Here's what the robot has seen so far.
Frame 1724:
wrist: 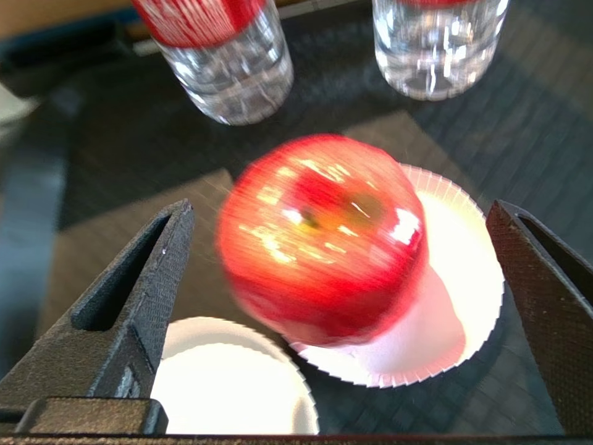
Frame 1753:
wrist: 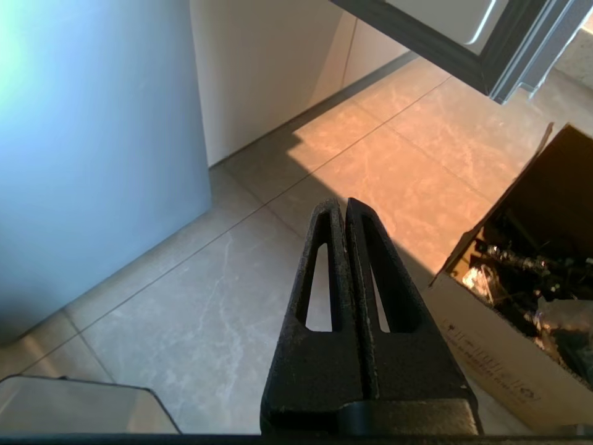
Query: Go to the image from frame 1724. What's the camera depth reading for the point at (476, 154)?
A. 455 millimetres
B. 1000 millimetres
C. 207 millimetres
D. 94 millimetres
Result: C
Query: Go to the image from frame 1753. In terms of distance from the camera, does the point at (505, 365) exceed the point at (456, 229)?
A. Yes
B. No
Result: B
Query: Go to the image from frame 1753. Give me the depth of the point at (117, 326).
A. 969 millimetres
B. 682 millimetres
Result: A
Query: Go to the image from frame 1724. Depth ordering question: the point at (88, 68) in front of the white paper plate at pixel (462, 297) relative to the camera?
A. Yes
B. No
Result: B
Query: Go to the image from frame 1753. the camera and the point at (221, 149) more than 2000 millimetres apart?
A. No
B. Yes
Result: A
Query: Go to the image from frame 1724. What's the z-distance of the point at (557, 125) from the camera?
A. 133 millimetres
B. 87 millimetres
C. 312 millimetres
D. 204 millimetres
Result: D
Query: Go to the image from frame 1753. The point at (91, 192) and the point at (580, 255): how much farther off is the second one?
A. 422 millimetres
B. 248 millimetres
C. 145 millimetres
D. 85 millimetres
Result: B
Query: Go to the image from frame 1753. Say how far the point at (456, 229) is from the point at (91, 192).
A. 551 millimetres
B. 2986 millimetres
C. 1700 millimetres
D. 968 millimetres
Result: D
